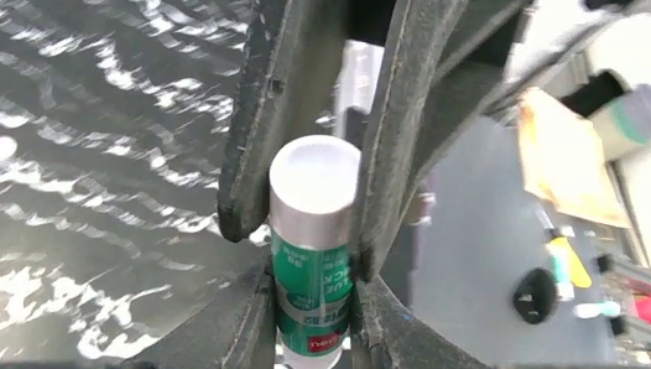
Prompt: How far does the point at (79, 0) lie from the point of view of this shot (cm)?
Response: 60.5 centimetres.

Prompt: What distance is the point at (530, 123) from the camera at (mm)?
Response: 967 millimetres.

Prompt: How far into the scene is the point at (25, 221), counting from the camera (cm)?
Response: 46.0 centimetres.

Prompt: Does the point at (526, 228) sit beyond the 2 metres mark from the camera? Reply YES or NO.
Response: NO.

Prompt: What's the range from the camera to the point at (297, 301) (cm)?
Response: 12.0 centimetres.

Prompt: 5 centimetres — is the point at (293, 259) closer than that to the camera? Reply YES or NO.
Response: NO.

